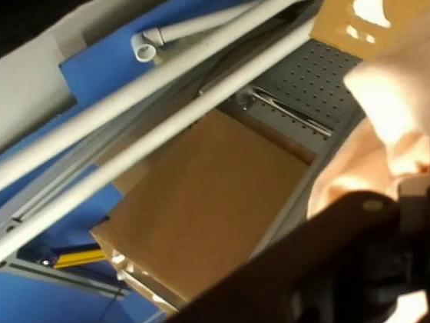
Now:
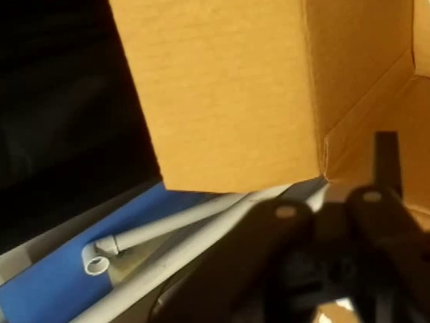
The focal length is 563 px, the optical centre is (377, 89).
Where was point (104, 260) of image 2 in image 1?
[151, 48]
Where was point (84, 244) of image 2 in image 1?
[133, 33]
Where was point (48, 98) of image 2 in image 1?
out of view
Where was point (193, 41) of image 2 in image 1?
out of view
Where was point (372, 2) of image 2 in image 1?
out of view
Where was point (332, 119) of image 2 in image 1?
out of view
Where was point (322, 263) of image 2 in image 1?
on the gripper
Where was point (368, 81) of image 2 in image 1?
out of view
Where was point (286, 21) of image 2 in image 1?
out of view
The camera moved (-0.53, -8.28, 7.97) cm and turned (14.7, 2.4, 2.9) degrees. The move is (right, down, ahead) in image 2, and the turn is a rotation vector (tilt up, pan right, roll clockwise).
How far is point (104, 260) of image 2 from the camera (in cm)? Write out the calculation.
Same point in image 1: (151, 48)
Lens distortion: small
Corrected for the turn = (151, 48) rotated by (-14.7, -2.4, -2.9) degrees = (121, 207)
Parallax in y = 207 - 260 = -53 px
Pixels from centre = 207 - 89 = 118 px
Depth = (focal length * move down - pixels from centre * move ahead) / parallax = (563 * (-8.28) - 118 * 7.97) / (-53) = (-4661.64 - 940.46) / (-53) = -5602.1 / (-53) = 105.7 cm
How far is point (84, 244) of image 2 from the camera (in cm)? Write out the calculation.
Same point in image 1: (133, 33)
Lens distortion: small
Corrected for the turn = (133, 33) rotated by (-14.7, -2.4, -2.9) degrees = (103, 192)
Parallax in y = 192 - 244 = -52 px
Pixels from centre = 192 - 89 = 103 px
Depth = (focal length * move down - pixels from centre * move ahead) / parallax = (563 * (-8.28) - 103 * 7.97) / (-52) = (-4661.64 - 820.91) / (-52) = -5482.55 / (-52) = 105.4 cm
